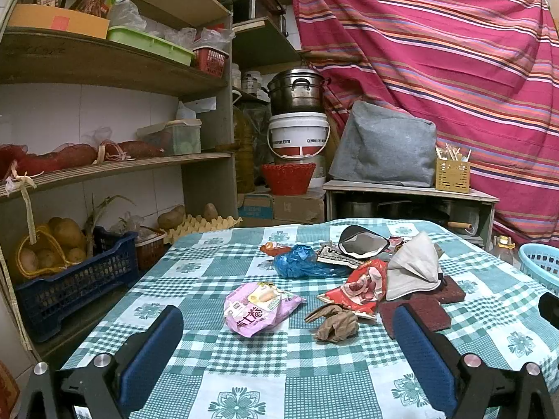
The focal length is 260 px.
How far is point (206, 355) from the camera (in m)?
0.24
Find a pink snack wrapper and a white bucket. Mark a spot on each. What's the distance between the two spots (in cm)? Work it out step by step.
Pink snack wrapper: pixel (255, 307), depth ~ 29.6 cm
White bucket: pixel (301, 134), depth ~ 113.2 cm
Difference across the image ~ 57.5 cm
Depth difference = 113.2 - 29.6 = 83.6 cm
Distance = sqrt(difference across the image**2 + depth difference**2) = sqrt(57.5**2 + 83.6**2) = 101.5 cm
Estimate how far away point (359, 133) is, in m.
1.03
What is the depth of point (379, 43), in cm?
100.8
